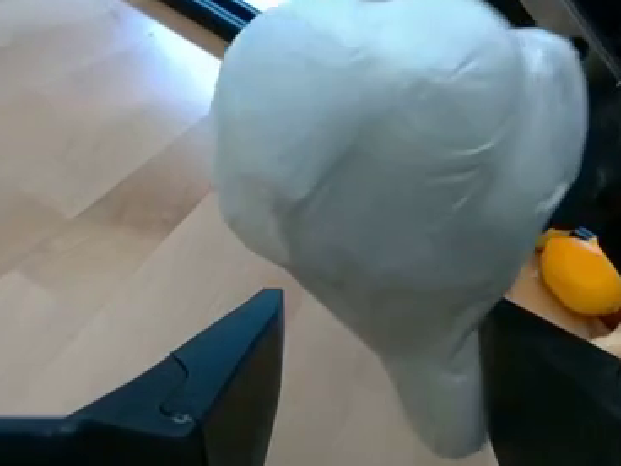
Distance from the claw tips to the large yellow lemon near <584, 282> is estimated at 413 millimetres.
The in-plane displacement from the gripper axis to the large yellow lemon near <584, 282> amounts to 219 millimetres to the right and 149 millimetres down.
